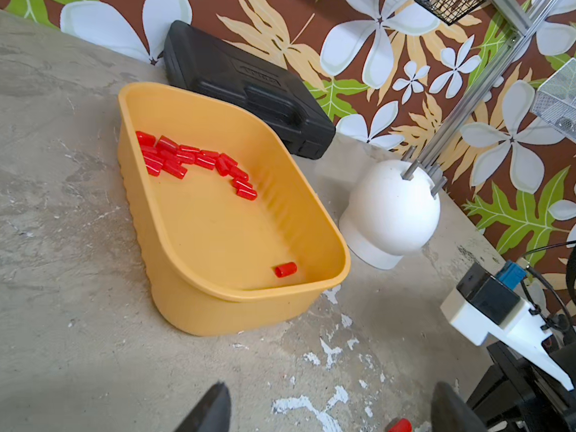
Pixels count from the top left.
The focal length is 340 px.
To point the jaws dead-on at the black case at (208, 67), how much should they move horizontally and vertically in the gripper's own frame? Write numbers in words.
left by sixteen centimetres, up by four centimetres
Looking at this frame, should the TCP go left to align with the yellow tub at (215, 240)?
yes
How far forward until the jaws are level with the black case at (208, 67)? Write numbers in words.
forty centimetres
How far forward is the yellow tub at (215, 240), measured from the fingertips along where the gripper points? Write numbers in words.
twenty-one centimetres
